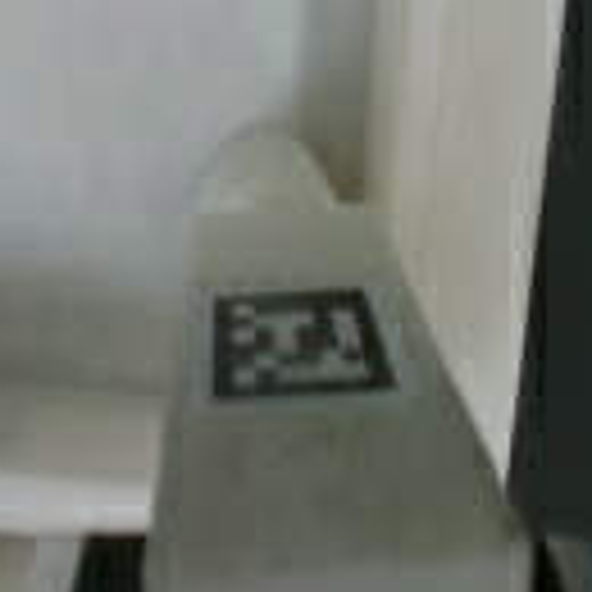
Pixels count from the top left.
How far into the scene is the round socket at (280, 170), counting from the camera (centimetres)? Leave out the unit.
13.7
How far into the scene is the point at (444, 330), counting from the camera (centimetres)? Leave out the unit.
13.4
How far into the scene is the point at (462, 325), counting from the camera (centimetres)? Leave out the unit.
13.4
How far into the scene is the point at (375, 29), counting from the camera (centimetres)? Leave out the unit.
14.7
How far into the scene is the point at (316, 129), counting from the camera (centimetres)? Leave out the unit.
15.0
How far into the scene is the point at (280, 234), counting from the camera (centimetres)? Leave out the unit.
10.3
